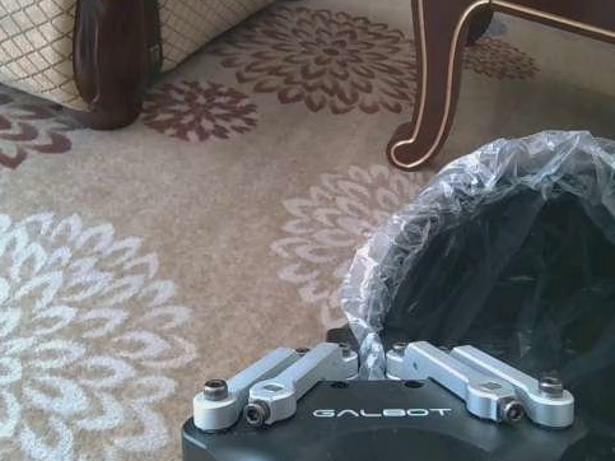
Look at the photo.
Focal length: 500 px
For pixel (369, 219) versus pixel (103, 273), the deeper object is pixel (369, 219).
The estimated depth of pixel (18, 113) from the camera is 873 millimetres.
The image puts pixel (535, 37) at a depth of 1520 millimetres.
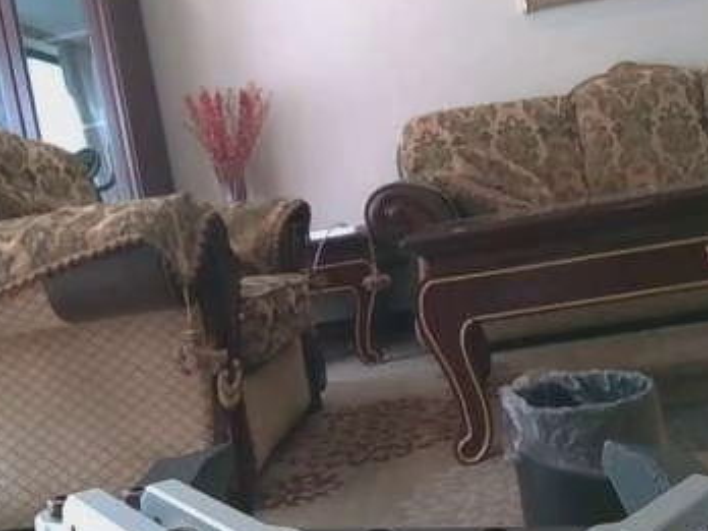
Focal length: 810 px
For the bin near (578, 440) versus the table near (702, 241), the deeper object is the table.
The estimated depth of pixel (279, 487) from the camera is 1807 millimetres.
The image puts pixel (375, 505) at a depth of 1588 millimetres.
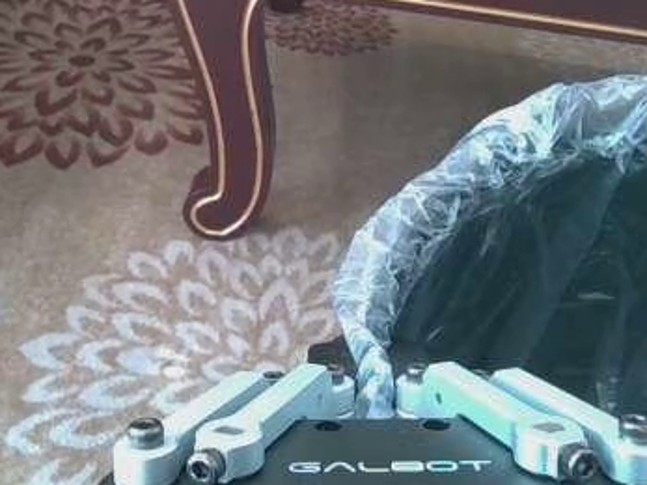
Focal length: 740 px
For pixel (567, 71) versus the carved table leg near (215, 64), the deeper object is pixel (567, 71).
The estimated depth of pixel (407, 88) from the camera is 1200 millimetres.
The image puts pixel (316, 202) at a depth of 932 millimetres.
